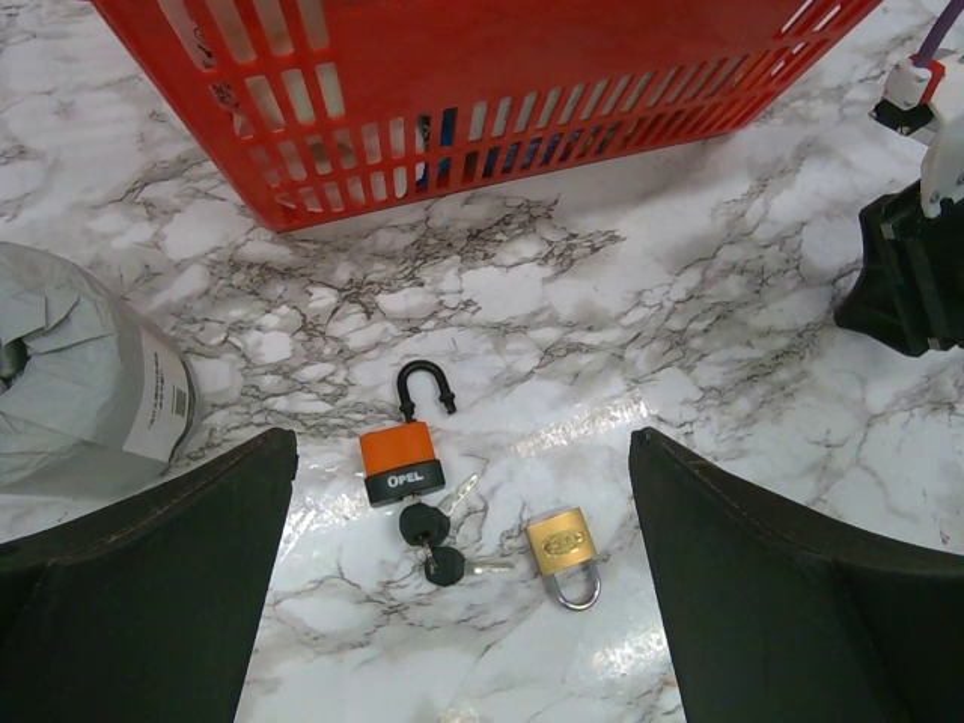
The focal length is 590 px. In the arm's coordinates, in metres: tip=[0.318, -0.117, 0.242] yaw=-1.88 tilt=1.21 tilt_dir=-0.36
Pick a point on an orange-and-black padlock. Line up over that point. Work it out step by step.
Orange-and-black padlock: at (402, 467)
Going straight down, the gripper lands at: (427, 515)
Offset right in the picture ~ -0.016 m
Offset up in the picture ~ 0.026 m
Picture right, in the arm's axes = (cos(yaw), sin(yaw)) = (cos(-1.88), sin(-1.88)) = (-0.304, -0.953)
Picture up, in the arm's axes = (-sin(yaw), cos(yaw)) = (0.953, -0.304)
Move = offset right * picture right + offset up * picture up = -0.016 * (-0.304, -0.953) + 0.026 * (0.953, -0.304) = (0.030, 0.007) m
Target = tip + move = (0.318, -0.117) + (0.030, 0.007) = (0.348, -0.110) m
Distance to move = sqrt(0.030**2 + 0.007**2) = 0.031 m
Lined up to begin with (within 0.02 m)? 0.031 >= 0.02, so no
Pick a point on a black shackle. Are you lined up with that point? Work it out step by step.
Black shackle: at (419, 365)
Going straight down, the gripper lands at: (427, 515)
Offset right in the picture ~ -0.009 m
Offset up in the picture ~ 0.096 m
Picture right, in the arm's axes = (cos(yaw), sin(yaw)) = (cos(-1.88), sin(-1.88)) = (-0.304, -0.953)
Picture up, in the arm's axes = (-sin(yaw), cos(yaw)) = (0.953, -0.304)
Move = offset right * picture right + offset up * picture up = -0.009 * (-0.304, -0.953) + 0.096 * (0.953, -0.304) = (0.094, -0.021) m
Target = tip + move = (0.318, -0.117) + (0.094, -0.021) = (0.412, -0.138) m
Distance to move = sqrt(0.094**2 + (-0.021)**2) = 0.096 m
Lined up (within 0.02 m)? 0.096 >= 0.02, so no
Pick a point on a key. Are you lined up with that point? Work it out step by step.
Key: at (449, 564)
Going straight down, the gripper lands at: (427, 515)
Offset right in the picture ~ 0.014 m
Offset up in the picture ~ -0.026 m
Picture right, in the arm's axes = (cos(yaw), sin(yaw)) = (cos(-1.88), sin(-1.88)) = (-0.304, -0.953)
Picture up, in the arm's axes = (-sin(yaw), cos(yaw)) = (0.953, -0.304)
Move = offset right * picture right + offset up * picture up = 0.014 * (-0.304, -0.953) + (-0.026) * (0.953, -0.304) = (-0.029, -0.005) m
Target = tip + move = (0.318, -0.117) + (-0.029, -0.005) = (0.289, -0.122) m
Distance to move = sqrt((-0.029)**2 + (-0.005)**2) = 0.029 m
Lined up (within 0.02 m)? 0.029 >= 0.02, so no
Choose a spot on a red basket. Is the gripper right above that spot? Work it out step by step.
Red basket: at (363, 106)
Going straight down, the gripper lands at: (427, 515)
Offset right in the picture ~ -0.043 m
Offset up in the picture ~ 0.187 m
Picture right, in the arm's axes = (cos(yaw), sin(yaw)) = (cos(-1.88), sin(-1.88)) = (-0.304, -0.953)
Picture up, in the arm's axes = (-sin(yaw), cos(yaw)) = (0.953, -0.304)
Move = offset right * picture right + offset up * picture up = -0.043 * (-0.304, -0.953) + 0.187 * (0.953, -0.304) = (0.191, -0.016) m
Target = tip + move = (0.318, -0.117) + (0.191, -0.016) = (0.509, -0.133) m
Distance to move = sqrt(0.191**2 + (-0.016)**2) = 0.192 m
Lined up (within 0.02 m)? 0.192 >= 0.02, so no
